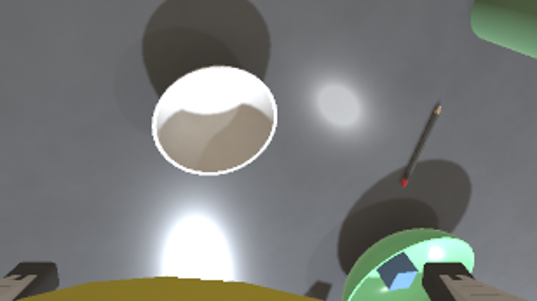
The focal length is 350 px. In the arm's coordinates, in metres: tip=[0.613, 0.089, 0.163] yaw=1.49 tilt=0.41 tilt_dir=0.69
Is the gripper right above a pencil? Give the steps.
Pencil: pixel (421, 147)
Where the gripper would land: (183, 39)
Gap right in the image ≈ 0.248 m
Gap up in the image ≈ -0.152 m
Image right, in the arm's axes = (cos(yaw), sin(yaw)) = (cos(1.49), sin(1.49)) = (0.081, 0.997)
Image up, in the arm's axes = (-sin(yaw), cos(yaw)) = (-0.997, 0.081)
Move = gap right * image right + gap up * image up = 0.248 * (0.081, 0.997) + (-0.152) * (-0.997, 0.081) = (0.172, 0.235) m
Target = tip + move = (0.613, 0.089) + (0.172, 0.235) = (0.785, 0.324) m
Distance to move = sqrt(0.172^2 + 0.235^2) = 0.291 m
Lined up (within 0.02 m)? 0.291 >= 0.02, so no
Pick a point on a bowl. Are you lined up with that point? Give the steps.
Bowl: pixel (215, 120)
Where the gripper would land: (183, 39)
Gap right in the image ≈ 0.017 m
Gap up in the image ≈ -0.077 m
Image right, in the arm's axes = (cos(yaw), sin(yaw)) = (cos(1.49), sin(1.49)) = (0.081, 0.997)
Image up, in the arm's axes = (-sin(yaw), cos(yaw)) = (-0.997, 0.081)
Move = gap right * image right + gap up * image up = 0.017 * (0.081, 0.997) + (-0.077) * (-0.997, 0.081) = (0.078, 0.011) m
Target = tip + move = (0.613, 0.089) + (0.078, 0.011) = (0.691, 0.100) m
Distance to move = sqrt(0.078^2 + 0.011^2) = 0.079 m
Lined up (within 0.02 m)? 0.079 >= 0.02, so no
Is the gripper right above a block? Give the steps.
Block: pixel (398, 272)
Where the gripper would land: (183, 39)
Gap right in the image ≈ 0.230 m
Gap up in the image ≈ -0.327 m
Image right, in the arm's axes = (cos(yaw), sin(yaw)) = (cos(1.49), sin(1.49)) = (0.081, 0.997)
Image up, in the arm's axes = (-sin(yaw), cos(yaw)) = (-0.997, 0.081)
Move = gap right * image right + gap up * image up = 0.230 * (0.081, 0.997) + (-0.327) * (-0.997, 0.081) = (0.345, 0.203) m
Target = tip + move = (0.613, 0.089) + (0.345, 0.203) = (0.958, 0.292) m
Distance to move = sqrt(0.345^2 + 0.203^2) = 0.400 m
Lined up (within 0.02 m)? 0.400 >= 0.02, so no
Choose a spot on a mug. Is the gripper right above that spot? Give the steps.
Mug: pixel (534, 6)
Where the gripper would land: (183, 39)
Gap right in the image ≈ 0.278 m
Gap up in the image ≈ 0.016 m
Image right, in the arm's axes = (cos(yaw), sin(yaw)) = (cos(1.49), sin(1.49)) = (0.081, 0.997)
Image up, in the arm's axes = (-sin(yaw), cos(yaw)) = (-0.997, 0.081)
Move = gap right * image right + gap up * image up = 0.278 * (0.081, 0.997) + 0.016 * (-0.997, 0.081) = (0.007, 0.278) m
Target = tip + move = (0.613, 0.089) + (0.007, 0.278) = (0.620, 0.367) m
Distance to move = sqrt(0.007^2 + 0.278^2) = 0.278 m
Lined up (within 0.02 m)? 0.278 >= 0.02, so no
